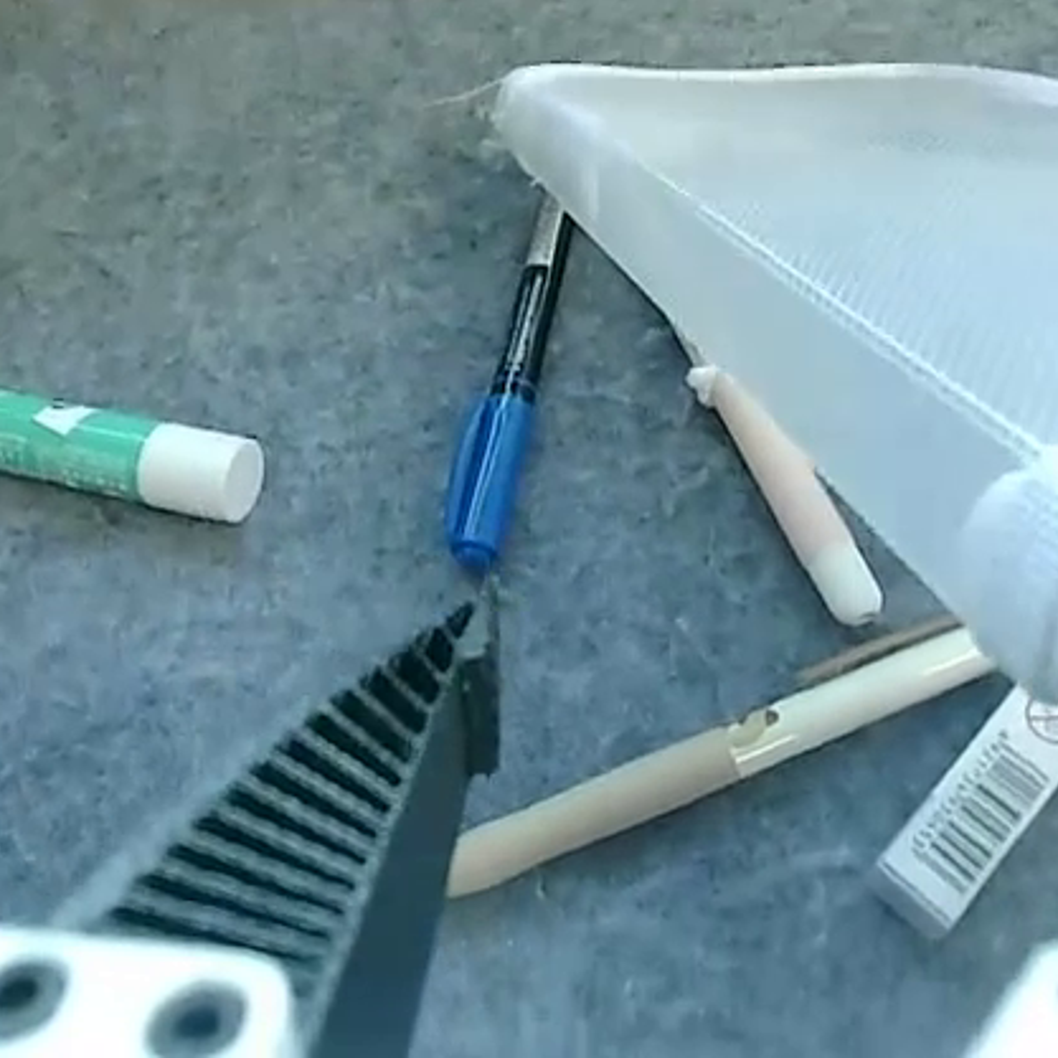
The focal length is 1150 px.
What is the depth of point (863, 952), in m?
0.208
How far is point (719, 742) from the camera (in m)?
0.226
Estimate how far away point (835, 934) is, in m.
0.210
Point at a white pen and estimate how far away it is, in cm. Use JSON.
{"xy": [785, 496], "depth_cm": 25.5}
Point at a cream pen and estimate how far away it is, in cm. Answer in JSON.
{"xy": [734, 754], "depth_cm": 22.5}
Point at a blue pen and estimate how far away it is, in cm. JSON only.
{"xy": [493, 450], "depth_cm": 26.7}
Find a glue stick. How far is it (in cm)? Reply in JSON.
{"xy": [92, 450], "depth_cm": 27.3}
